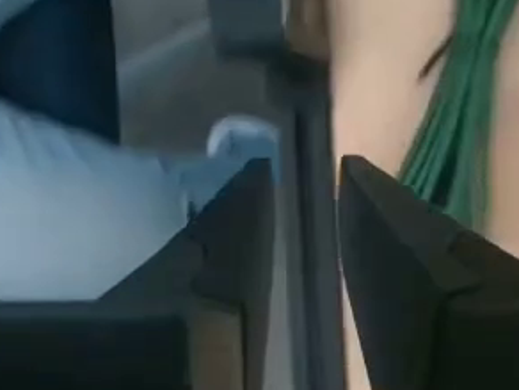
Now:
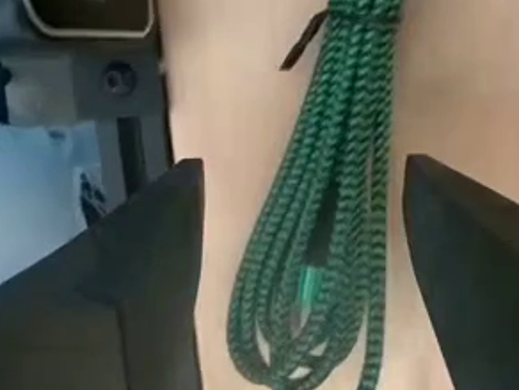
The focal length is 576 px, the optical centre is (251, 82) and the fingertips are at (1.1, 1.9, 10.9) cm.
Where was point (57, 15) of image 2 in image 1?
[295, 39]
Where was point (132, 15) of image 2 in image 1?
[321, 35]
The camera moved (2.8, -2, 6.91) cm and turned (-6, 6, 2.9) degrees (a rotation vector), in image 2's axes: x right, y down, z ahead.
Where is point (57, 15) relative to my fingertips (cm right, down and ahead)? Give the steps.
Same point in image 1: (295, 39)
Lens distortion: small
Corrected for the turn = (295, 39) rotated by (6, -6, -2.9) degrees = (231, -23)
Parallax in x = 231 − 57 = 174 px
Pixels from centre = 231 − 251 = -20 px
Depth = (focal length × move right − pixels from centre × move ahead) ÷ parallax = (576 × 2.8 − (-20) × 6.91) ÷ 174 = (1612.8 − (-138.2)) ÷ 174 = 1751 ÷ 174 = 10.1 cm
Right of the camera = (x − centre x) × depth ÷ focal length = (57 − 251) × 10.1 ÷ 576 = -3.4 cm
Down from the camera = (y − centre y) × depth ÷ focal length = (15 − 82) × 10.1 ÷ 576 = -1.2 cm
Offset = (right, down, depth) − fingertips = (-3.4, -1.2, 10.1) − (1.1, 1.9, 10.9) = (-4.5, -3.1, -0.8) cm
Between the fingers? no
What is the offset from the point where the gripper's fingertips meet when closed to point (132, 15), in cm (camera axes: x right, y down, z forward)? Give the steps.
Same point in image 1: (321, 35)
Lens distortion: small
Corrected for the turn = (321, 35) rotated by (6, -6, -2.9) degrees = (257, -28)
Parallax in x = 257 − 132 = 125 px
Pixels from centre = 257 − 251 = 6 px
Depth = (focal length × move right − pixels from centre × move ahead) ÷ parallax = (576 × 2.8 − 6 × 6.91) ÷ 125 = (1612.8 − 41.46) ÷ 125 = 1571.34 ÷ 125 = 12.6 cm
Right of the camera = (x − centre x) × depth ÷ focal length = (132 − 251) × 12.6 ÷ 576 = -2.6 cm
Down from the camera = (y − centre y) × depth ÷ focal length = (15 − 82) × 12.6 ÷ 576 = -1.5 cm
Offset = (right, down, depth) − fingertips = (-2.6, -1.5, 12.6) − (1.1, 1.9, 10.9) = (-3.7, -3.4, 1.7) cm
Between the fingers? no
